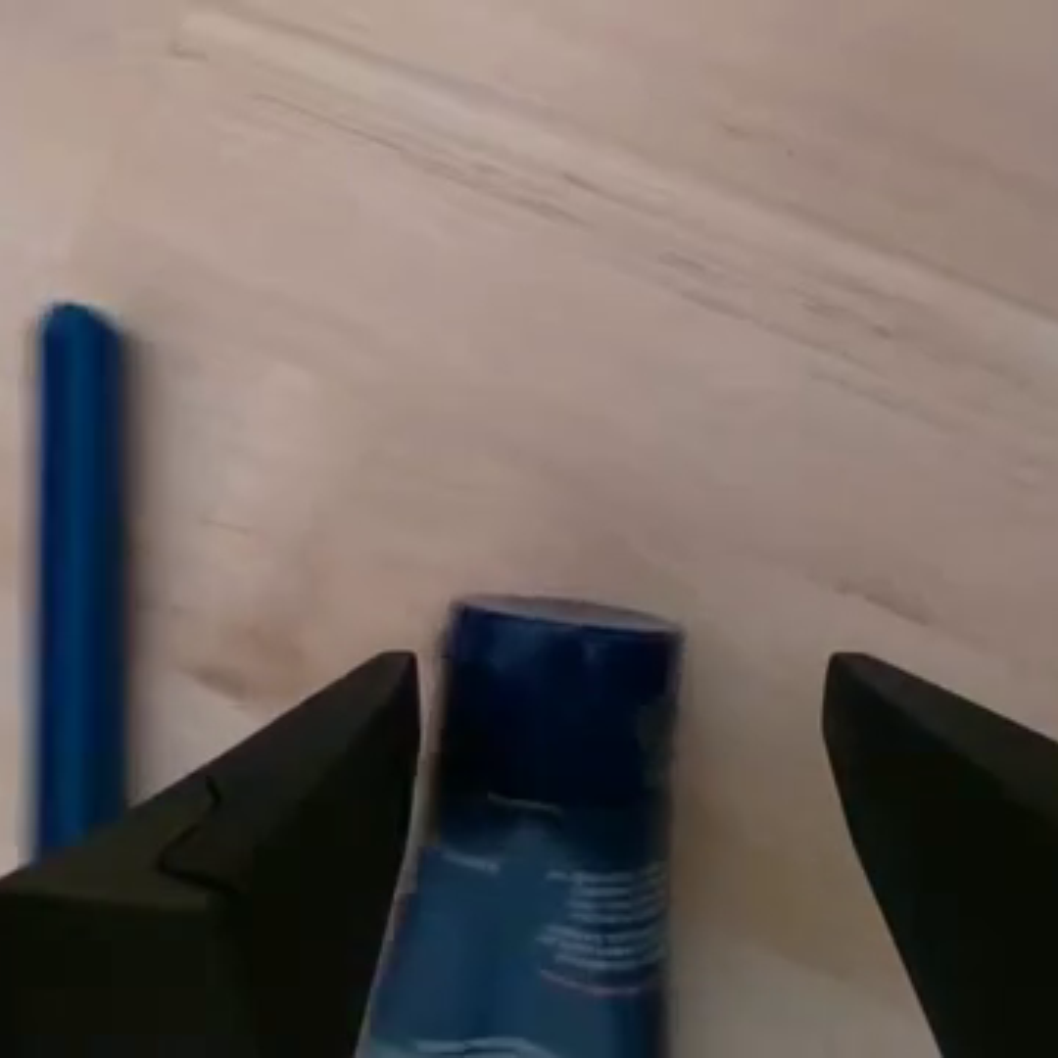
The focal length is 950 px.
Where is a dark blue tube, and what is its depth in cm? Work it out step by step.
Location: (80, 794)
Opposite edges: (36, 578), (124, 578)
Size in the image = 124 - 36 = 88 px
Physical size ~ 1.1 cm
Depth = focal length * physical size / size in the image = 950 * 1.1 / 88 = 11.9 cm
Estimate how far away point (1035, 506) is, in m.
0.13
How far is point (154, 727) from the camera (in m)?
0.13
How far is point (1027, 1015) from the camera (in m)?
0.07
